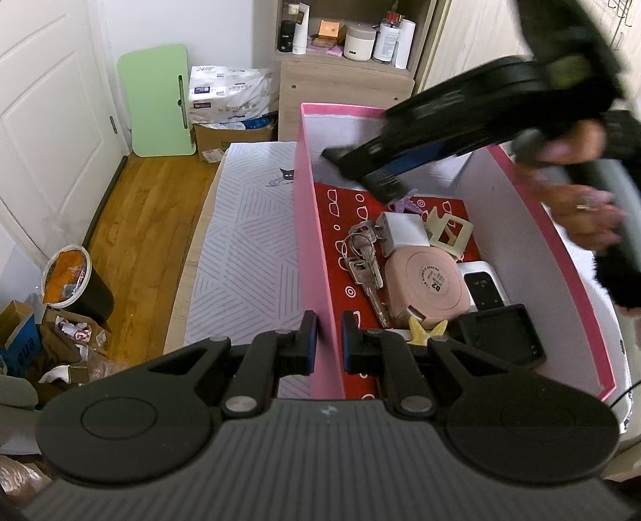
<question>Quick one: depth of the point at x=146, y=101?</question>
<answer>1.124 m</answer>
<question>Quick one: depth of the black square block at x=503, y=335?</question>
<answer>0.223 m</answer>
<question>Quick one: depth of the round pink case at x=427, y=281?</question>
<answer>0.249 m</answer>
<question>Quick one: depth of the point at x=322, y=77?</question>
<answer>0.885 m</answer>
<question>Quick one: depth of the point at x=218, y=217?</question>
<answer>0.310 m</answer>
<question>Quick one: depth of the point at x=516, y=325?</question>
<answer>0.231 m</answer>
